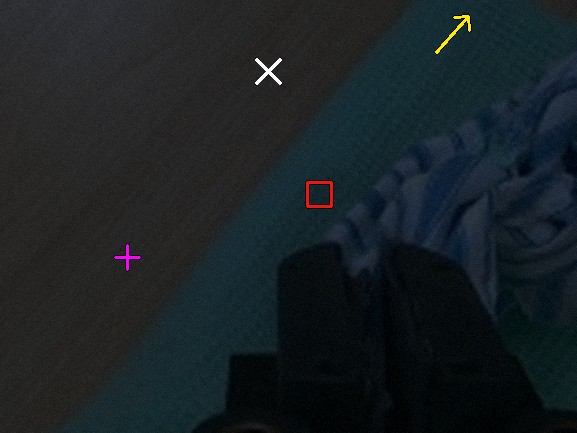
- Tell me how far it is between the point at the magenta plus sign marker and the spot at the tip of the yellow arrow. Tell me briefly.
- Close to 110 millimeters.
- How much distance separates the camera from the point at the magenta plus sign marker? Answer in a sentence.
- The camera is 213 millimeters from the point at the magenta plus sign marker.
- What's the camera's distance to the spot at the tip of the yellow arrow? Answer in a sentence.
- It's about 215 millimeters away.
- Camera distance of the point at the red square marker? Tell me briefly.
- Looks like 192 millimeters.
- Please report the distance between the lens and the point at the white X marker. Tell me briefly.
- 242 millimeters or so.
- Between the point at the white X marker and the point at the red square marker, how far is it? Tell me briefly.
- 64 millimeters or so.
